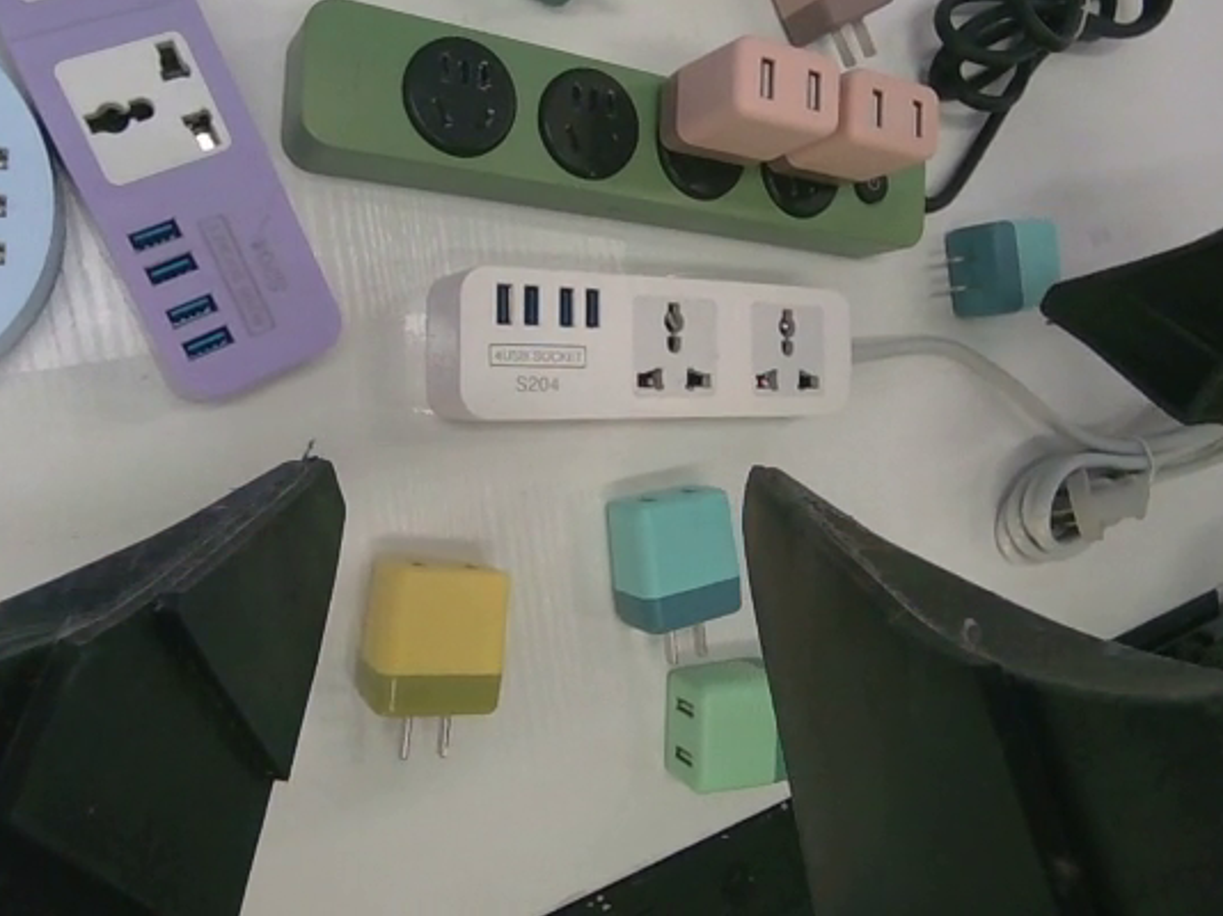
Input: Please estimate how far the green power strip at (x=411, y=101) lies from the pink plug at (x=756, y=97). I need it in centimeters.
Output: 10.3 centimeters.
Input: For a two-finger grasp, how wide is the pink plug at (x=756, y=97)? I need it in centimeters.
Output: 5.5 centimeters.
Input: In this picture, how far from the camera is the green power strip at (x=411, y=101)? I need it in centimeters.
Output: 26.7 centimeters.
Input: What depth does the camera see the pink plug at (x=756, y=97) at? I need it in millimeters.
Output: 266 millimeters.
